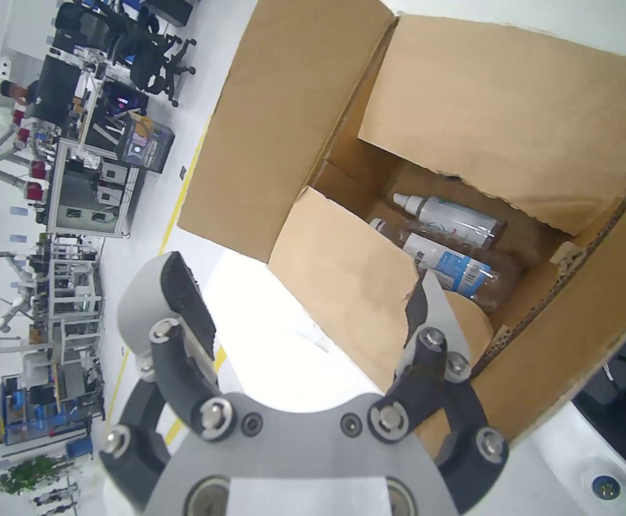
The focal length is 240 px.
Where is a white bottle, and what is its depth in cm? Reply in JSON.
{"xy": [468, 225], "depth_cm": 27.4}
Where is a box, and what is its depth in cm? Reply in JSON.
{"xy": [285, 187], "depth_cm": 27.1}
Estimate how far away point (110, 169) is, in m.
2.66
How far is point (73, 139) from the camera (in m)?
2.25
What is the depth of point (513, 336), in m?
0.15
